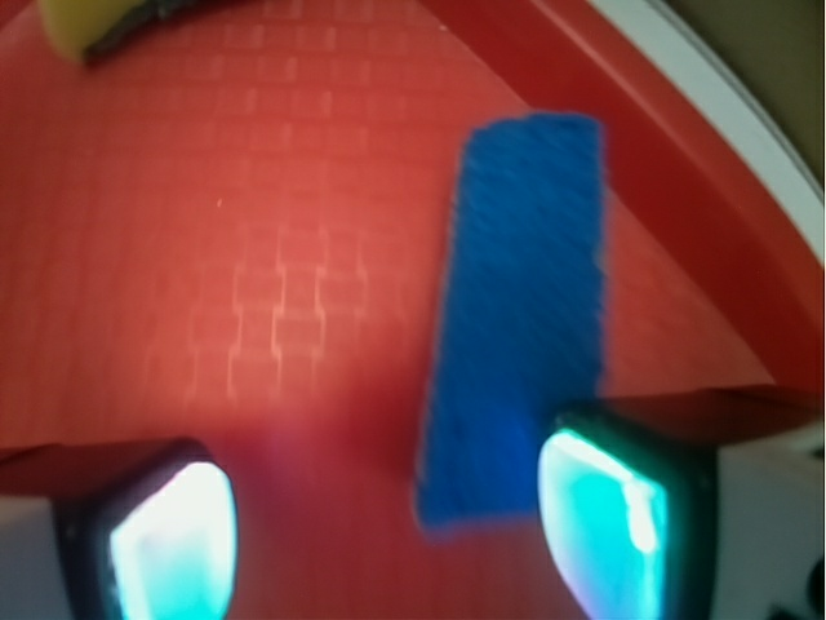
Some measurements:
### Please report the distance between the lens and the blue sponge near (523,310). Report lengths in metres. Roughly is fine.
around 0.10m

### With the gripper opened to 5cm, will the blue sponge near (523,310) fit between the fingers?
yes

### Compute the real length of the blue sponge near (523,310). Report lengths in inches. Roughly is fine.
around 4in

